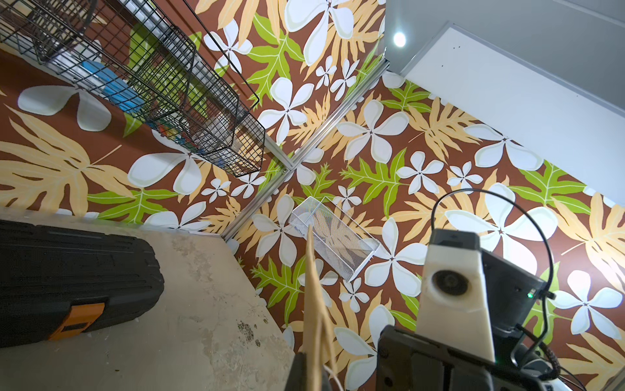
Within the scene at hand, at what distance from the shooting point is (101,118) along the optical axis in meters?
0.389

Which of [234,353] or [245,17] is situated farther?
[234,353]

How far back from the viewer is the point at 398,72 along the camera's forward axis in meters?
0.869

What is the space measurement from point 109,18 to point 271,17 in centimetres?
28.3

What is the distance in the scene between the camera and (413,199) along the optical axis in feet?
2.381

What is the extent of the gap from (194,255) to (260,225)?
0.942 feet

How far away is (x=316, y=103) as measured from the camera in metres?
0.762

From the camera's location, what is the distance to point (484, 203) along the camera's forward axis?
0.661 meters

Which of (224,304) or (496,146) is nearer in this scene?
(224,304)

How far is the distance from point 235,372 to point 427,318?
46.5 cm

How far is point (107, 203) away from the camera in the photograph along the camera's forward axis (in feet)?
1.613

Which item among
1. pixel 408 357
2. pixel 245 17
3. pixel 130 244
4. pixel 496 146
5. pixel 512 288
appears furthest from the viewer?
pixel 496 146

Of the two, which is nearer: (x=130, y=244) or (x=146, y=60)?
(x=146, y=60)

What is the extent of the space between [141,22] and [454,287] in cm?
48.1

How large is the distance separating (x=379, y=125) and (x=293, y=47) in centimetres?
42.4

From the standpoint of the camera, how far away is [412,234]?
0.701m

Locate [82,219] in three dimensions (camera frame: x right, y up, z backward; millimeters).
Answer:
(-467, -51, -446)

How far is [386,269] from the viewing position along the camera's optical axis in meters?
0.700

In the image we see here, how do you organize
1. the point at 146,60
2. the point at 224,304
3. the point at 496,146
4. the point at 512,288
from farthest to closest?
the point at 496,146, the point at 224,304, the point at 146,60, the point at 512,288

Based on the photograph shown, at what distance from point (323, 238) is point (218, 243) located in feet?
1.229

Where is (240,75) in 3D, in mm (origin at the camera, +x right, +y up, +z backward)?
(-151, 236, -469)

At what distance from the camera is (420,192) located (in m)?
0.724

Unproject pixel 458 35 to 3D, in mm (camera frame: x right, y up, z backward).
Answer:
(565, 565, -837)
